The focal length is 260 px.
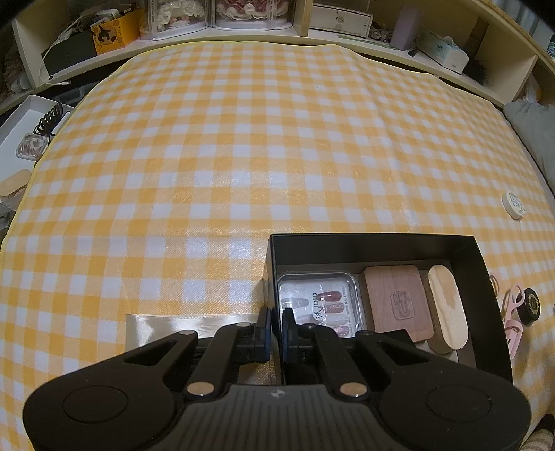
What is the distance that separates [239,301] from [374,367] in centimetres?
14.9

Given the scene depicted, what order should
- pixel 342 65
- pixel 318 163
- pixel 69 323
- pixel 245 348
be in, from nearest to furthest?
1. pixel 245 348
2. pixel 69 323
3. pixel 318 163
4. pixel 342 65

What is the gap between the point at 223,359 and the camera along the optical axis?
0.243 feet

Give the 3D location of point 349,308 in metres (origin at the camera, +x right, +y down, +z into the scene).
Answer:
(0.061, 0.047, 0.210)

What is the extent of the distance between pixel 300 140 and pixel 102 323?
287mm

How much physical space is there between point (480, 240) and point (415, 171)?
133 millimetres

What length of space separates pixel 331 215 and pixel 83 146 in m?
0.327

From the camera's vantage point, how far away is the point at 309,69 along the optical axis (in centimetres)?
36.6

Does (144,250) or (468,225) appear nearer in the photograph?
(144,250)

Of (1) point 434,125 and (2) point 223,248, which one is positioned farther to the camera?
(1) point 434,125

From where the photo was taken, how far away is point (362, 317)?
0.207m

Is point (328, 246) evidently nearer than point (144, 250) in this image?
Yes

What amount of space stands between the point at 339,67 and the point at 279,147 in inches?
10.23

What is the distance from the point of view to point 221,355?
0.254 feet

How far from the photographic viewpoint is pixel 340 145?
0.297 meters

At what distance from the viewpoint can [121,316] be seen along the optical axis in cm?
18.5

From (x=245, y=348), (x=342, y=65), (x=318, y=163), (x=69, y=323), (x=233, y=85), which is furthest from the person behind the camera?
(x=342, y=65)

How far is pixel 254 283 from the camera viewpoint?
216mm

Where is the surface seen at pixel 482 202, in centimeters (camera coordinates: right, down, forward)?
(31.5, -7.9, 30.0)

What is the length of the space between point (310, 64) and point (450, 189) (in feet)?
1.052

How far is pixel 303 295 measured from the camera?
21.1cm

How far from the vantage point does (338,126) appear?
1.021 ft

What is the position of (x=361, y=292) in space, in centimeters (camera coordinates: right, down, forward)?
(7.3, 3.4, 21.6)
